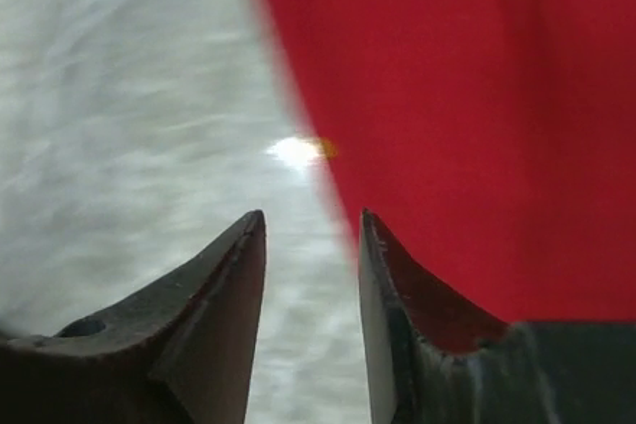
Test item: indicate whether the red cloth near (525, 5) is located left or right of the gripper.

Right.

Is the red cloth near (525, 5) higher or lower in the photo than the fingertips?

Higher.

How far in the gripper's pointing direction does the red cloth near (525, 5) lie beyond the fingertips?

Approximately 10.4 centimetres.

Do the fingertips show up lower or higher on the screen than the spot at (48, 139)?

Lower.

